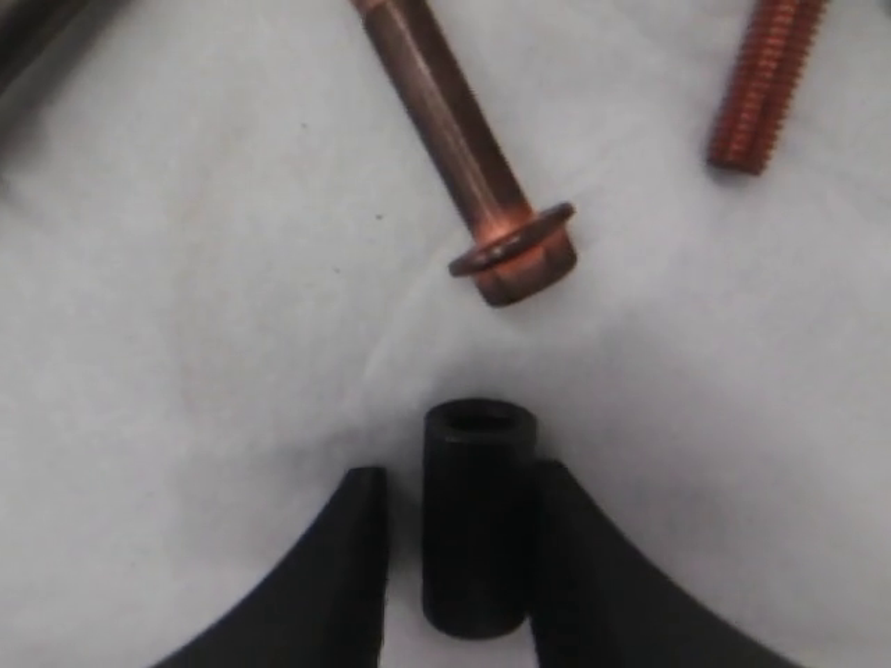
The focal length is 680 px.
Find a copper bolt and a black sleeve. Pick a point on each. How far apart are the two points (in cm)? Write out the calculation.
Copper bolt: pixel (460, 132), depth ≈ 9.4 cm
Black sleeve: pixel (479, 535), depth ≈ 10.1 cm
Gap in the image plane ≈ 5.8 cm
Depth gap = 10.1 − 9.4 = 0.7 cm
Straight-line distance = √(gap in the image plane² + depth gap²) = √(5.8² + 0.7²) = 5.8 cm
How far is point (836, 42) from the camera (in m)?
0.103
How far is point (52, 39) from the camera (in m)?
0.098
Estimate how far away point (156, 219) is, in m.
0.105
